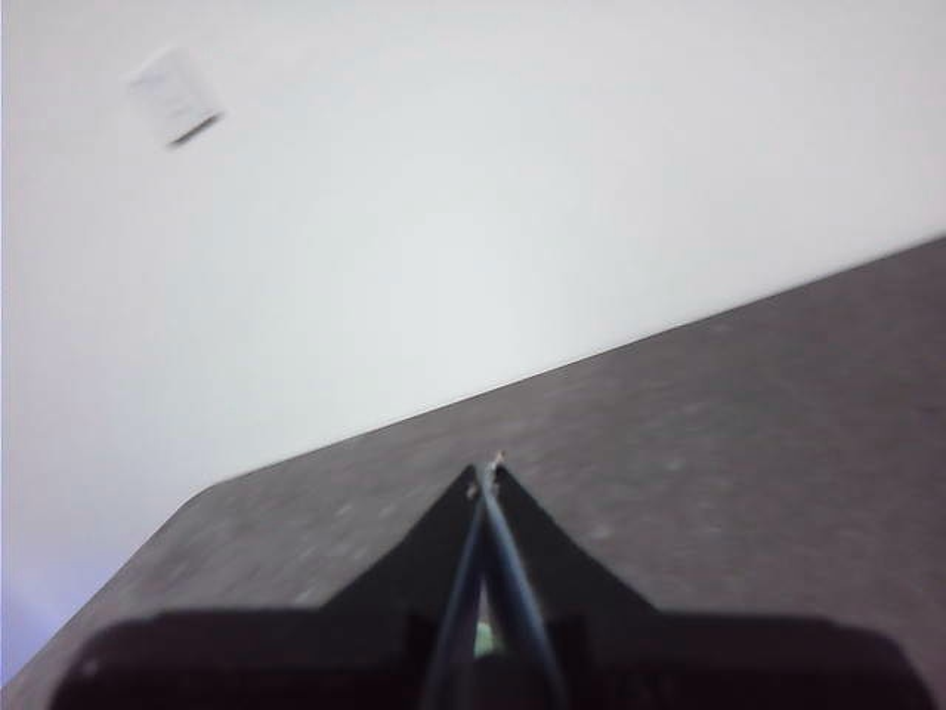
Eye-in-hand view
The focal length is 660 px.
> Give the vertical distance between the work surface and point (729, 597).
approx. 0.0 cm
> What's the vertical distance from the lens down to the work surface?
approx. 33.1 cm
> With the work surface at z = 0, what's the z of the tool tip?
approx. 26.7 cm
